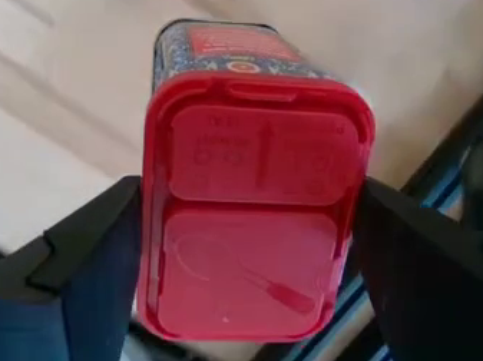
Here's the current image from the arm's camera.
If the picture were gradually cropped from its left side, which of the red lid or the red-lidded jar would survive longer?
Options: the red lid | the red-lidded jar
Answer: the red-lidded jar
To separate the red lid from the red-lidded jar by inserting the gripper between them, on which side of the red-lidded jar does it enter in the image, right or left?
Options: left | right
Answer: left
